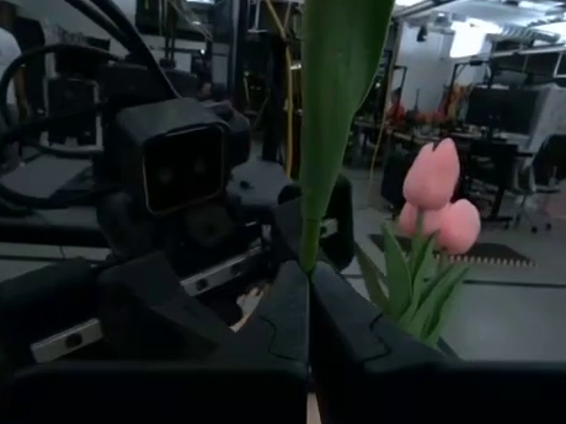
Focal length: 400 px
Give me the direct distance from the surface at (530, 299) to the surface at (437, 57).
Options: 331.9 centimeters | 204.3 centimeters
331.9 centimeters
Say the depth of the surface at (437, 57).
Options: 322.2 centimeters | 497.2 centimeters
497.2 centimeters
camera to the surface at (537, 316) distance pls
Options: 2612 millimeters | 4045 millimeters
2612 millimeters
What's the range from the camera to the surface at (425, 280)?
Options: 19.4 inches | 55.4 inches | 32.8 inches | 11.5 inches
11.5 inches
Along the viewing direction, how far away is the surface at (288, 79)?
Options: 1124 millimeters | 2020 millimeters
1124 millimeters
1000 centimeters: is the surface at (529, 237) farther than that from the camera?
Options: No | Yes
No
